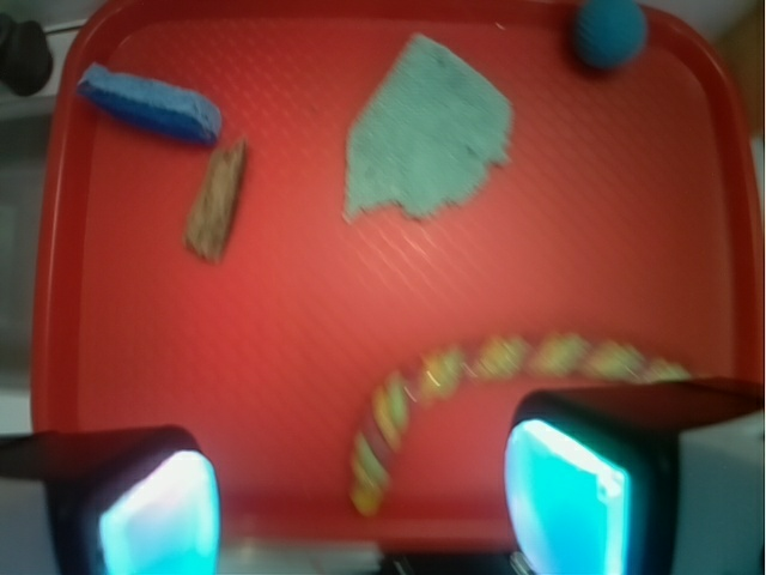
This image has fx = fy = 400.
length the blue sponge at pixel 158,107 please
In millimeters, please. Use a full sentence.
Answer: Physically, the blue sponge at pixel 158,107 is about 77 millimeters in length.
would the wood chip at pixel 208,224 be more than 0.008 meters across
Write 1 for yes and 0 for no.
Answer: 1
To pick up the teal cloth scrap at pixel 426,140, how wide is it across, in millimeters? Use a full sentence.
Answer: The real width of the teal cloth scrap at pixel 426,140 is roughly 74 millimeters.
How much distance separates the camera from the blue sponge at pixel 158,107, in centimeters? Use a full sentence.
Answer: Looking through the camera, the blue sponge at pixel 158,107 is about 19.3 centimeters away.
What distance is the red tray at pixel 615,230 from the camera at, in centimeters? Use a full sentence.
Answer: Relative to the camera, the red tray at pixel 615,230 sits at a depth of 21.4 centimeters.
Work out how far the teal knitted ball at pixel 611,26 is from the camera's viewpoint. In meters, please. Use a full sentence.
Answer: Seen from the camera, the teal knitted ball at pixel 611,26 lies at a depth of 0.192 meters.
